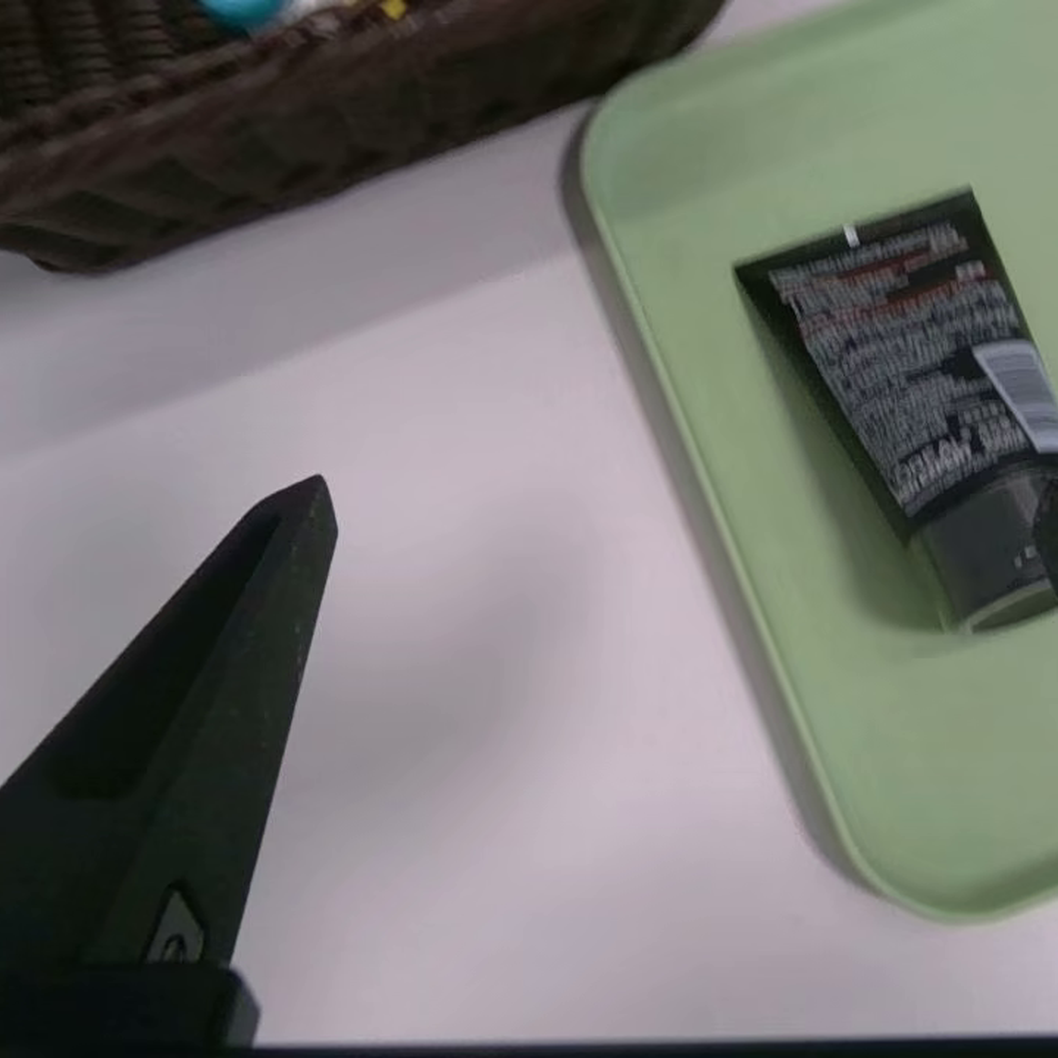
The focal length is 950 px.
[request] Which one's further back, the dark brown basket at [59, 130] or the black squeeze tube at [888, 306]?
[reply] The black squeeze tube.
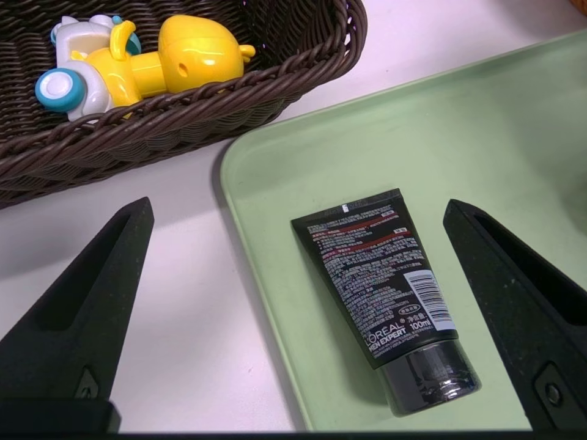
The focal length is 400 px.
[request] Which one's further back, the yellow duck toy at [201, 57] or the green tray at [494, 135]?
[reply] The green tray.
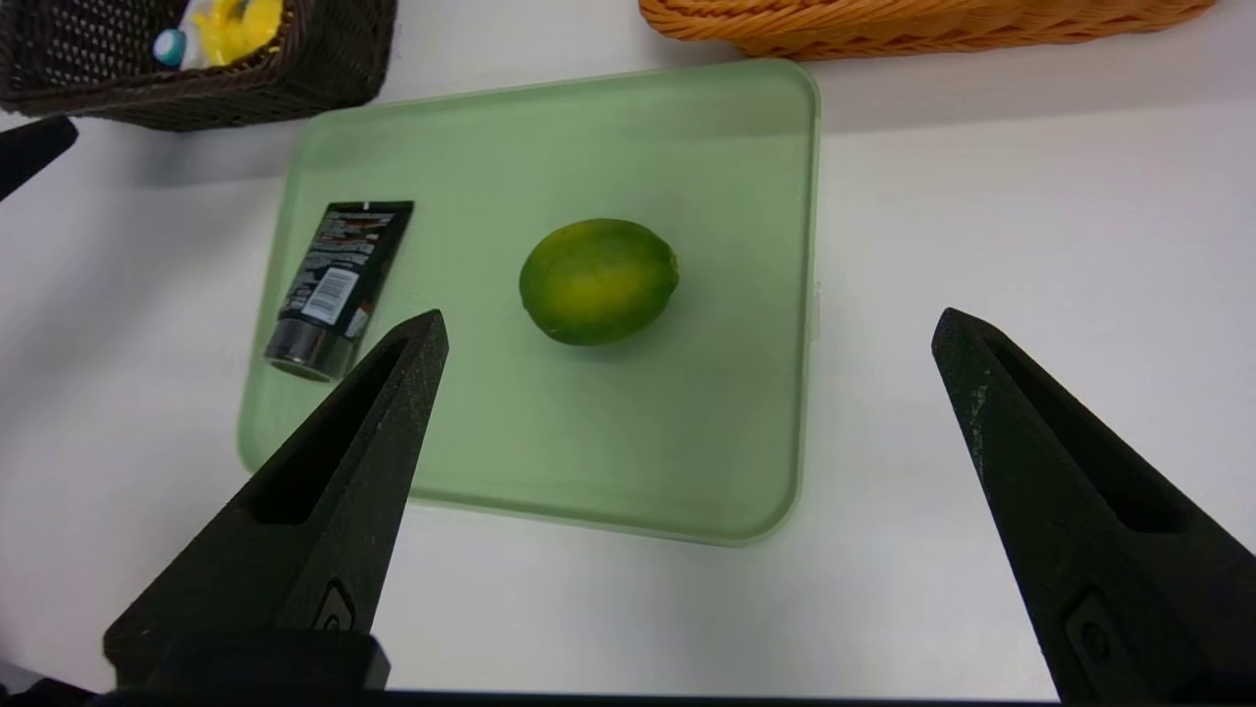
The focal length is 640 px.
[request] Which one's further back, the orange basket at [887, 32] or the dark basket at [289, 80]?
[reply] The dark basket.
